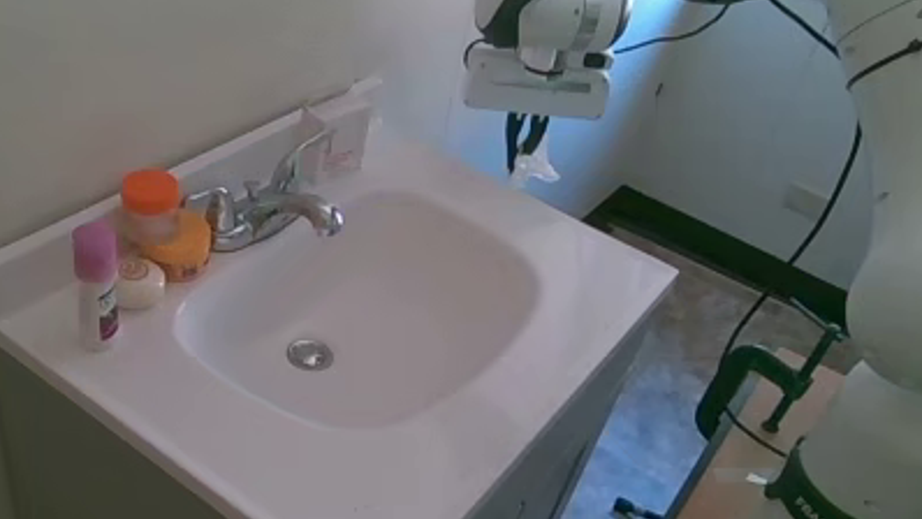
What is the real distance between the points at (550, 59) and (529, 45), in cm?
12.2
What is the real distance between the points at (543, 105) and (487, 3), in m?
0.23
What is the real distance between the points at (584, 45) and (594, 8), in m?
0.04
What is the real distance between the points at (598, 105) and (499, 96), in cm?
13.7
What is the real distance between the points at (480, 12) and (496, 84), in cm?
17.6
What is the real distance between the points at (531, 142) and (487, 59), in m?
0.15
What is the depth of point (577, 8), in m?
1.03
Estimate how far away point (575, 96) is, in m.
1.23
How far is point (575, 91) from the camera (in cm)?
122.4
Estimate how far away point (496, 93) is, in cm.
122.8
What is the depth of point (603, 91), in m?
1.22
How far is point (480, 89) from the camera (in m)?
1.22
